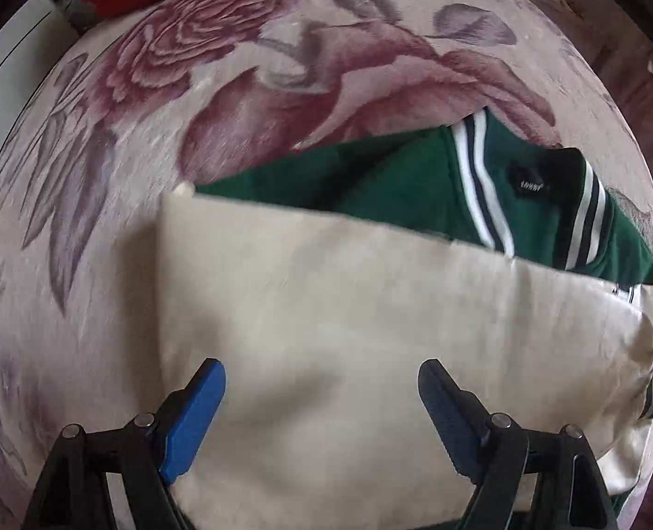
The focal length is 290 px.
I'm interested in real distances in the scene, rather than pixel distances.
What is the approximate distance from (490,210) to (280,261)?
6.27 inches

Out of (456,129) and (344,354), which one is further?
(456,129)

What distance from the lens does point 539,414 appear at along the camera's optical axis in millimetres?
147

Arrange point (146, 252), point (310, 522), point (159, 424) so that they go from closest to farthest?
point (159, 424) < point (310, 522) < point (146, 252)

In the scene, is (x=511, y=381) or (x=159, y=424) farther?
(x=511, y=381)

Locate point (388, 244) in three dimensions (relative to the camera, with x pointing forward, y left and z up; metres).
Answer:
(0.172, -0.038, 0.013)

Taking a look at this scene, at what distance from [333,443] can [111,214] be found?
26.4cm

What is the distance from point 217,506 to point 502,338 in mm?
239

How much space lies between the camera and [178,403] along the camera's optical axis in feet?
0.244

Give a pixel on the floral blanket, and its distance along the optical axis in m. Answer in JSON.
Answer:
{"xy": [271, 61], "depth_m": 0.244}

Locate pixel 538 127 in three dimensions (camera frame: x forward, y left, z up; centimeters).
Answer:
(21.1, -22.3, 14.9)

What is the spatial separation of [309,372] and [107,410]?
183mm

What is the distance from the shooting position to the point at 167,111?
0.762 feet

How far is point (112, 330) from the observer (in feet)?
0.587

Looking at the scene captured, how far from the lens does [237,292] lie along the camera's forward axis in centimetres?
15.9

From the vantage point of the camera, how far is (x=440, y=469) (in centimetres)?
14.6

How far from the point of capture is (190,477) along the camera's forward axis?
0.473 ft

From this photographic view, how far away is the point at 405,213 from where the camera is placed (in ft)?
0.624
